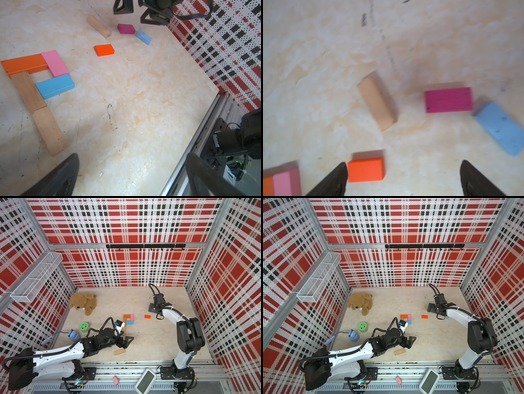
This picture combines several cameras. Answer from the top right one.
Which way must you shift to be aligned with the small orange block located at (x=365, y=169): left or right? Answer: Left, judging by the image.
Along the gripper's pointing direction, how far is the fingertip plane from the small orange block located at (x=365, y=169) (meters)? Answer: Close to 0.049 m.
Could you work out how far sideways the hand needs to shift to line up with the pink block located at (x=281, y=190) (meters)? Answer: Something like 0.176 m to the left.
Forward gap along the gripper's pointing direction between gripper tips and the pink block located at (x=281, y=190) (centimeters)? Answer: Roughly 4.2 cm ahead of the tips.
